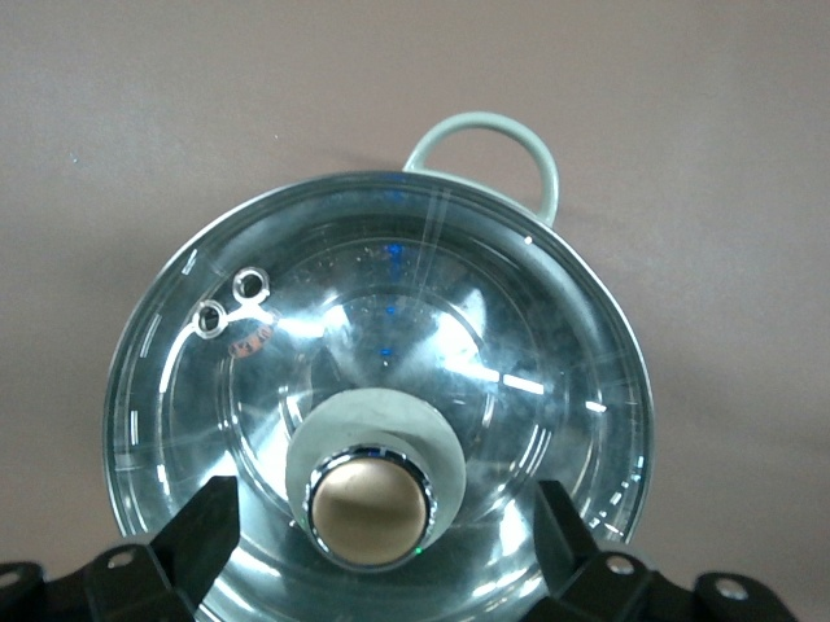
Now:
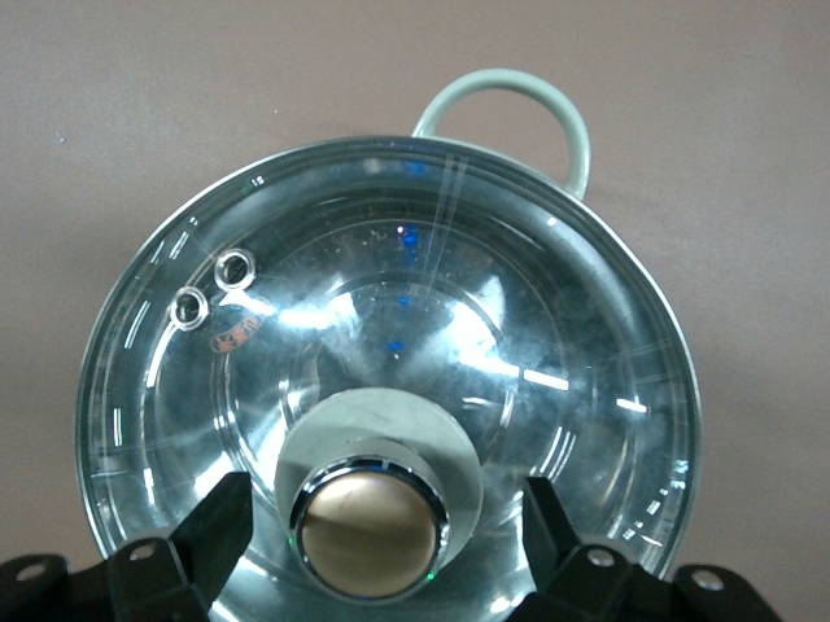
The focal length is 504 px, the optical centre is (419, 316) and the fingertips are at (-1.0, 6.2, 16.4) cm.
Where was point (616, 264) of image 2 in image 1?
[581, 282]
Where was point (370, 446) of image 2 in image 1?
[369, 436]
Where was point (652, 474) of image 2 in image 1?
[615, 468]
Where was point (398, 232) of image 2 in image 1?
[389, 250]
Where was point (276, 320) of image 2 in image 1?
[287, 330]
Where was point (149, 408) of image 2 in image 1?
[165, 410]
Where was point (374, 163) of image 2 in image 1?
[370, 193]
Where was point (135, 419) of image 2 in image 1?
[153, 419]
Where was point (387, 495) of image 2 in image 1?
[385, 477]
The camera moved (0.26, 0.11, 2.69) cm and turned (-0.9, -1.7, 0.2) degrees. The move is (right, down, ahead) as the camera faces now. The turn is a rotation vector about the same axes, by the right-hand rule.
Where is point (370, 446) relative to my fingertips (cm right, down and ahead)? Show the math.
In image 1: (369, 436)
Lens distortion: small, but the parallax is too slight for a reliable depth
Estimated depth: about 14.6 cm
Right of the camera = (x - centre x) * depth / focal length = (370 - 419) * 14.6 / 504 = -1.4 cm
Down from the camera = (y - centre y) * depth / focal length = (446 - 316) * 14.6 / 504 = 3.8 cm
Offset = (right, down, depth) - fingertips = (-1.4, 3.8, 14.6) - (-1.0, 6.2, 16.4) = (-0.4, -2.4, -1.8) cm
If I closed now, would that point be between the fingertips? no
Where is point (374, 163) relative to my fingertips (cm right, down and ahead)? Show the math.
In image 1: (370, 193)
Lens distortion: small
Corrected for the turn = (370, 193) rotated by (0.9, 1.7, -0.2) degrees = (384, 185)
Shift in y = 185 - 163 = 22 px
Pixels from centre = 185 - 316 = -131 px
Depth = (focal length * move down - pixels from centre * move ahead) / shift = (504 * 0.11 - (-131) * 2.69) / 22 = (55.44 - (-352.39)) / 22 = 407.83 / 22 = 18.5 cm
Right of the camera = (x - centre x) * depth / focal length = (374 - 419) * 18.5 / 504 = -1.7 cm
Down from the camera = (y - centre y) * depth / focal length = (163 - 316) * 18.5 / 504 = -5.6 cm
Offset = (right, down, depth) - fingertips = (-1.7, -5.6, 18.5) - (-1.0, 6.2, 16.4) = (-0.7, -11.8, 2.1) cm
If I closed now, would that point be between the fingertips? no
